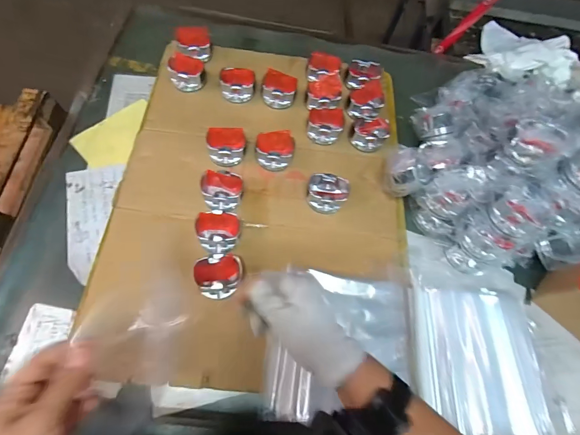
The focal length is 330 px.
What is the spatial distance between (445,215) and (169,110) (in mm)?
545

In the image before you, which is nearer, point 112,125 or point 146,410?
point 146,410

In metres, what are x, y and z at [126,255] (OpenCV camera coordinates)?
(-0.253, 0.058, 0.499)

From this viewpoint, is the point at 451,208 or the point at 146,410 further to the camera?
the point at 451,208

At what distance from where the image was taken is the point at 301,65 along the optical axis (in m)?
0.68

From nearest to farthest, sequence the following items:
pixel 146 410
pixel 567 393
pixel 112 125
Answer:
pixel 146 410, pixel 567 393, pixel 112 125

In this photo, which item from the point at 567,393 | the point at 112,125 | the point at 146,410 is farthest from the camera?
the point at 112,125

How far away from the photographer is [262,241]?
55.3 cm

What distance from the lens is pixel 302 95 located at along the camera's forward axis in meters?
0.66

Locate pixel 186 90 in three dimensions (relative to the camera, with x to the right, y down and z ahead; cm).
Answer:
(-21.2, -25.9, 64.3)

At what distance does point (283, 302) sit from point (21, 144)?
124.8cm

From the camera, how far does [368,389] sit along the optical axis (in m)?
0.31

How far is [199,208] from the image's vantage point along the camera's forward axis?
55.2 centimetres

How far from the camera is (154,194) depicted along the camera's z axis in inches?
21.54

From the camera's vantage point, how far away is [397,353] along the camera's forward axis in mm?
501

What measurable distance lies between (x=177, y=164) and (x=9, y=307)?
32.3 cm

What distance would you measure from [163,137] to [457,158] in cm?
54.0

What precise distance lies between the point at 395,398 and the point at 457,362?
0.825 feet

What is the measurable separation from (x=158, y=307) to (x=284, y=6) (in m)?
2.10

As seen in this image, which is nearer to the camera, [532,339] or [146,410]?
[146,410]

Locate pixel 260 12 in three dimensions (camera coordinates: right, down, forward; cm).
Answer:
(-19.5, -131.9, 200.8)

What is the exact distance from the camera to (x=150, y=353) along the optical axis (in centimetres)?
46.5

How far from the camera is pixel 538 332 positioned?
54.8 cm
